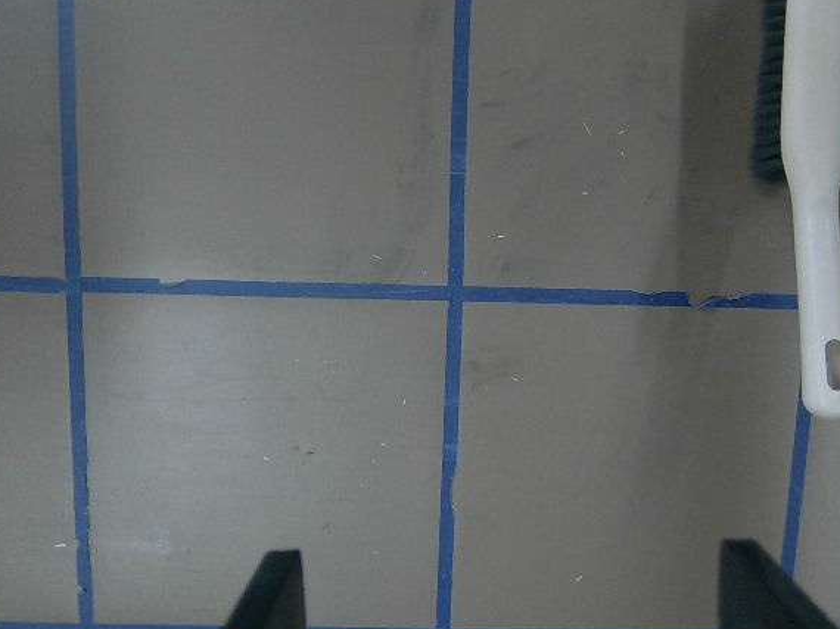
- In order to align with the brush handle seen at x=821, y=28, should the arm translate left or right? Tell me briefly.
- Right, judging by the image.
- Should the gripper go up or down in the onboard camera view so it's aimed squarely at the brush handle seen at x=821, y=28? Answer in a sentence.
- Move up in the image.
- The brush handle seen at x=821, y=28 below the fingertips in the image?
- No.
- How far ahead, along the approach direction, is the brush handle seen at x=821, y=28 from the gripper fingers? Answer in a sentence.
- I'd say 238 millimeters.
